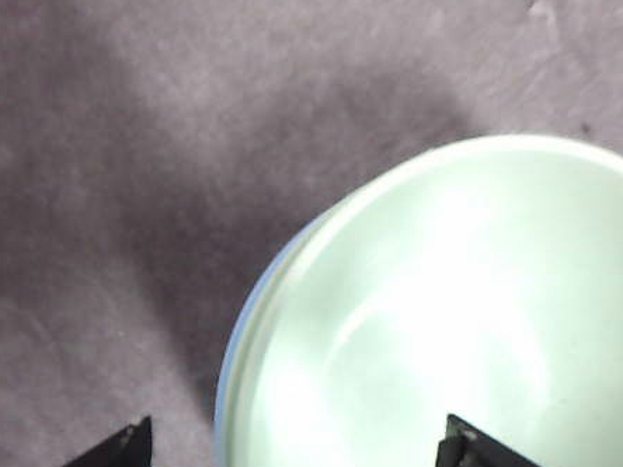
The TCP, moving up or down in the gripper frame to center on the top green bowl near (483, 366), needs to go 2.4cm down.
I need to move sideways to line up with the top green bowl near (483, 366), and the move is 6.4cm right.
